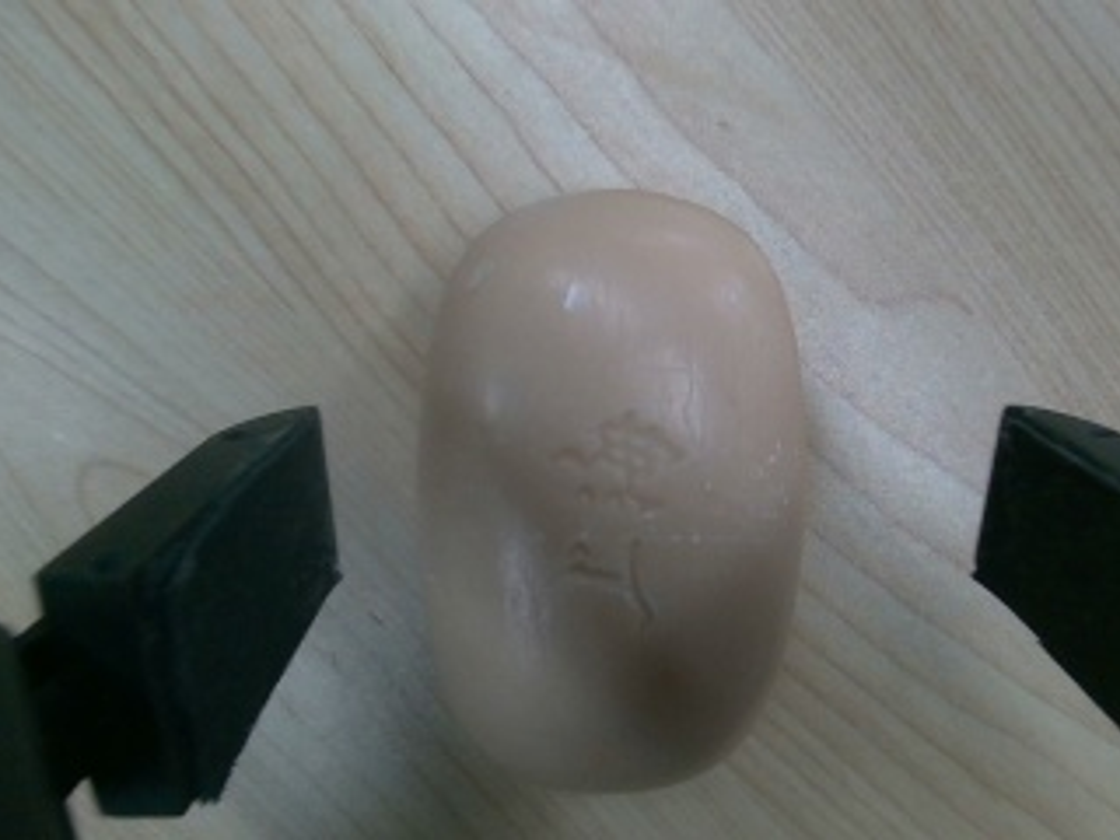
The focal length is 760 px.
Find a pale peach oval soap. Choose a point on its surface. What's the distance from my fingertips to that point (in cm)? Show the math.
Where the fingertips would meet: pixel (674, 463), depth ≈ 11.2 cm
Pale peach oval soap: pixel (614, 421), depth ≈ 10.3 cm
Ahead = object depth - fingertip depth = 10.3 - 11.2 = -0.9 cm
Right of the fingertips ≈ -0.9 cm
Down from the fingertips ≈ -0.6 cm
Distance = sqrt(ahead^2 + right^2 + down^2) = sqrt((-0.9)^2 + (-0.9)^2 + (-0.6)^2) = 1.4 cm
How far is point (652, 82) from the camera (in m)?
0.124
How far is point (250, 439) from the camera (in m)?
0.084
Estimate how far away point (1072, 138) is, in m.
0.128
